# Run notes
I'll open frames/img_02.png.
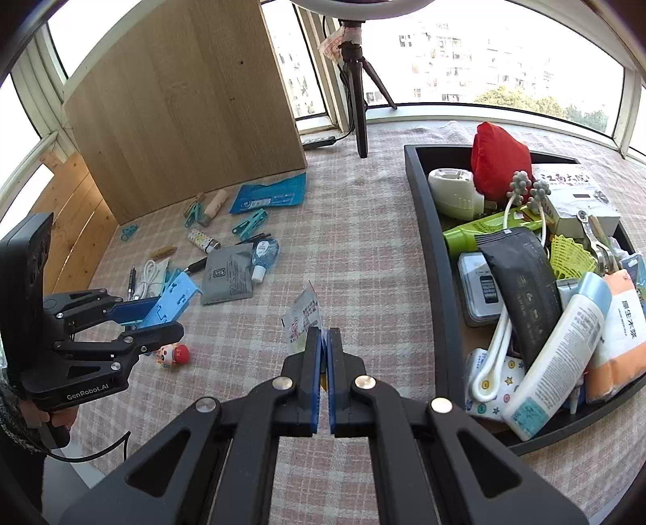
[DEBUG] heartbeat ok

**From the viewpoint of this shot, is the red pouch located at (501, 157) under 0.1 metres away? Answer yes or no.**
no

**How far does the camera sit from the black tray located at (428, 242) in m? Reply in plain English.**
Depth: 0.210 metres.

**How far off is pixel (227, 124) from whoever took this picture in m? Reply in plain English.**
The depth is 0.339 metres.

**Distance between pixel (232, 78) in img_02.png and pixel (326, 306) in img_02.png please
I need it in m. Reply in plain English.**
Around 0.357 metres.

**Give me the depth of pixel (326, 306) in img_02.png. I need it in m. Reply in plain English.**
I'd say 0.232 metres.

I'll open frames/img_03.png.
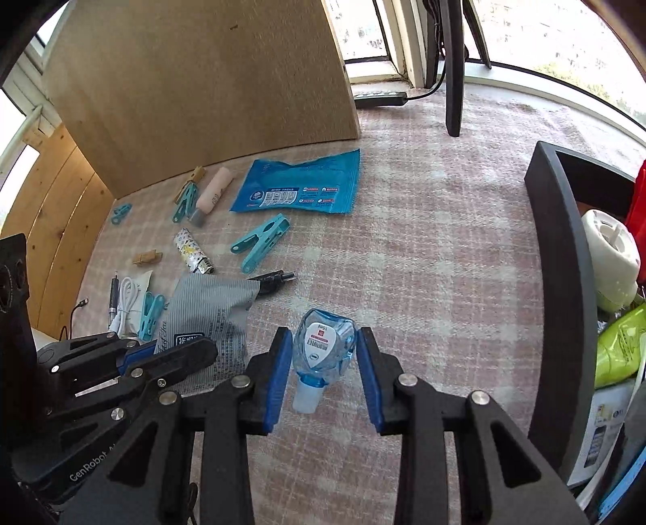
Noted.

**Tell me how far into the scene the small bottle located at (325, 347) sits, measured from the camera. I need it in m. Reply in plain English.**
Close to 0.113 metres.

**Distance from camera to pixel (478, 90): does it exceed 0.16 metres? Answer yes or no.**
yes

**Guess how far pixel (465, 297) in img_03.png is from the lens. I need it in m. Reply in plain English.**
The depth is 0.140 metres.

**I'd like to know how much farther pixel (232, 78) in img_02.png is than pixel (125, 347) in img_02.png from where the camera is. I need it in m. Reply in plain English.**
Something like 0.162 metres.

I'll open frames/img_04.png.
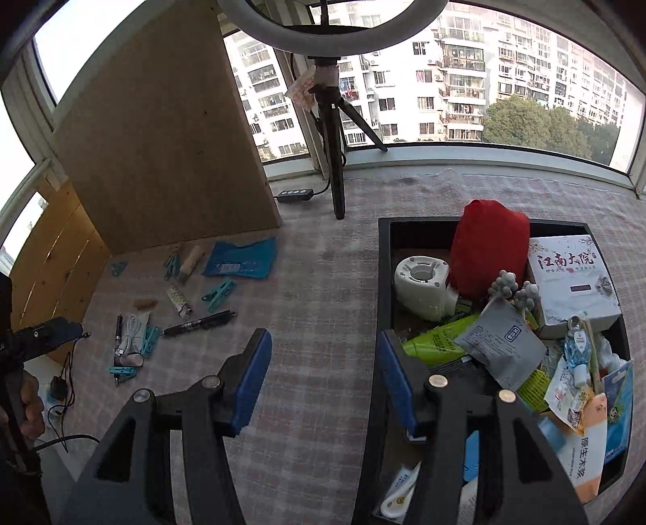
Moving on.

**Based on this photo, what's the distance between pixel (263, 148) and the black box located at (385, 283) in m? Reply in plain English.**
Roughly 0.376 metres in a straight line.

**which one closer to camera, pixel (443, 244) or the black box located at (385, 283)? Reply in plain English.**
The black box located at (385, 283), by the look of it.

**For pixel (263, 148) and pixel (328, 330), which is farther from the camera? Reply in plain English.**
Pixel (263, 148), it's more distant.

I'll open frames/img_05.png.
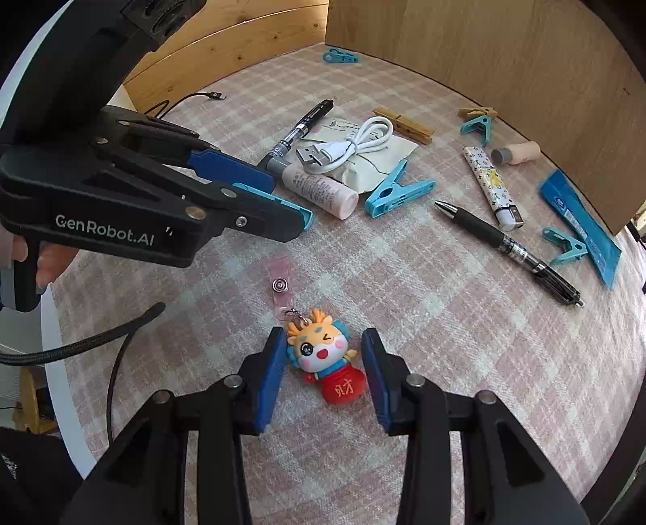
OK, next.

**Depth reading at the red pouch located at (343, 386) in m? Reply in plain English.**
Depth: 0.107 metres.

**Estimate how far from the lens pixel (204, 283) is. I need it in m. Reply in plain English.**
Somewhere near 0.150 metres.

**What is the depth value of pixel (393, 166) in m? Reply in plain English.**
Around 0.160 metres.

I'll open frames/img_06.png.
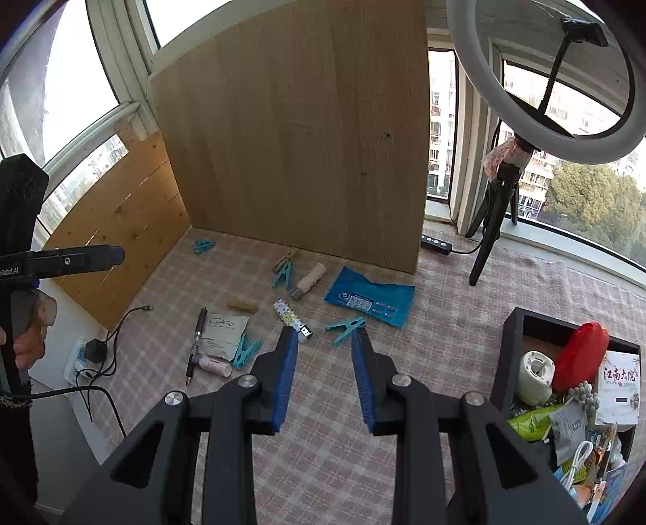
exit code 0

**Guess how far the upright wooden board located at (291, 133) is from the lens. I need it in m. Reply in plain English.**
About 0.310 metres from the camera.

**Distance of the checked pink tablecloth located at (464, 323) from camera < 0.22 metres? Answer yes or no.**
no

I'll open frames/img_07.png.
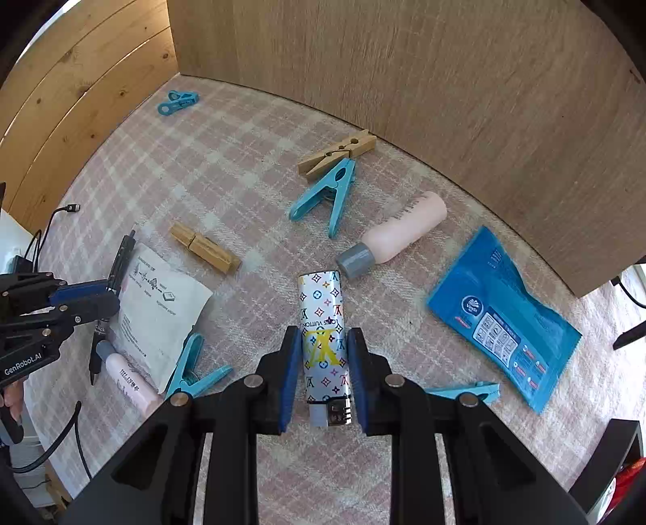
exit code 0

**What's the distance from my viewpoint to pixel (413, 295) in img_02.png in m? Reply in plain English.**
About 0.221 metres.

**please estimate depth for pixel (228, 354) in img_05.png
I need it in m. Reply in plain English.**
I'd estimate 0.130 metres.

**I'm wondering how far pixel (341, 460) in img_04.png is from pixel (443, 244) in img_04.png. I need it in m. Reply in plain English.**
My estimate is 0.266 metres.

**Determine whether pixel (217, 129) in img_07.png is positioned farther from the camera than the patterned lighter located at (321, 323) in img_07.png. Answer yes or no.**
yes

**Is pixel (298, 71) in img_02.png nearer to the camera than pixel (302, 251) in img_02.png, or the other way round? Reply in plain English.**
Pixel (302, 251) in img_02.png, I think.

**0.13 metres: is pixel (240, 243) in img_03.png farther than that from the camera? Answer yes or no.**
yes

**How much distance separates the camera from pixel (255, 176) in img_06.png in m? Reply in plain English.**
Roughly 0.388 metres.

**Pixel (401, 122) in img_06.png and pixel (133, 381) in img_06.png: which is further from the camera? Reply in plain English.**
The farther one is pixel (133, 381) in img_06.png.

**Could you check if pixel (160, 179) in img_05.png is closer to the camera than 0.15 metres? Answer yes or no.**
yes

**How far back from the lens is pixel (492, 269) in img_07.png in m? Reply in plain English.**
I'd say 0.127 metres.

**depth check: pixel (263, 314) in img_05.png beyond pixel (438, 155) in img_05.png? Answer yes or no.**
no

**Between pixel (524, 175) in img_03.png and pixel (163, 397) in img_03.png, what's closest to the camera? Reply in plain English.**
Pixel (163, 397) in img_03.png, by the look of it.

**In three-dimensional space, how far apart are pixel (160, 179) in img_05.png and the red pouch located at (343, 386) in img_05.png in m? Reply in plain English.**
0.114 metres

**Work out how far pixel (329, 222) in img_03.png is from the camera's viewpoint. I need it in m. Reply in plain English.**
0.192 metres, roughly.

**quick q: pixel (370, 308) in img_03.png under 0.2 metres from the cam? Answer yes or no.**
yes

